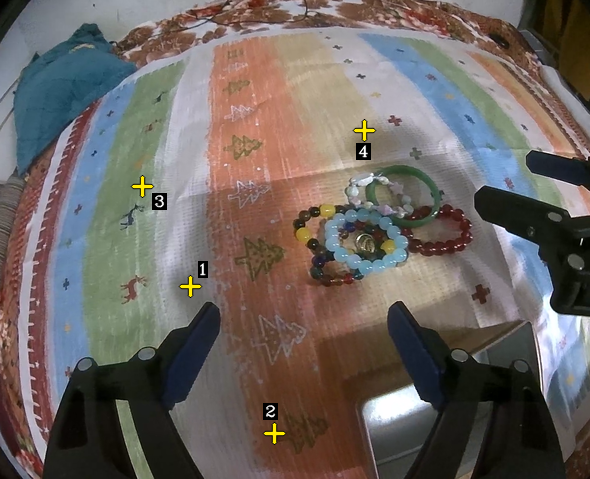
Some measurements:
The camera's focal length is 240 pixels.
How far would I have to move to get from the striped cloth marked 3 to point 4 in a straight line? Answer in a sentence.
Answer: The vector from the striped cloth marked 3 to point 4 has a length of 0.275 m.
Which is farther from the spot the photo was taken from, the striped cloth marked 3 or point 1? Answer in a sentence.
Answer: Of the pair the striped cloth marked 3 and point 1, the one farther out is the striped cloth marked 3.
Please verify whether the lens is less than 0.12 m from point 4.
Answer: No
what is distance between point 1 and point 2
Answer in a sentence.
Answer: Between point 1 and point 2, the distance is 0.142 m.
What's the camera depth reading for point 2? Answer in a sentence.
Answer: The camera sees point 2 at a depth of 0.144 m.
